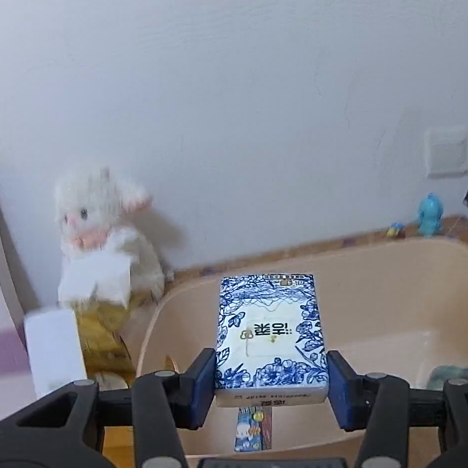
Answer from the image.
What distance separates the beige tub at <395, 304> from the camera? about 38.6 centimetres
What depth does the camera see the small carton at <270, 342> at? about 14.0 centimetres
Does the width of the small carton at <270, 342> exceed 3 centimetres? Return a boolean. true
